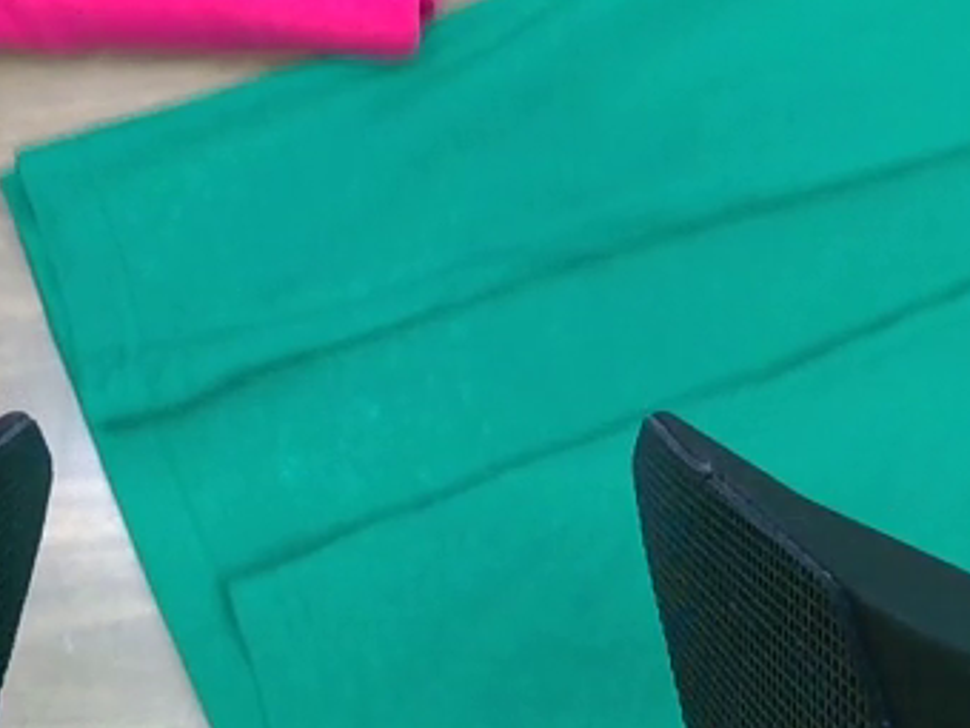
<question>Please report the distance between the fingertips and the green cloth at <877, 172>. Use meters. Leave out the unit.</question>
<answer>0.254</answer>
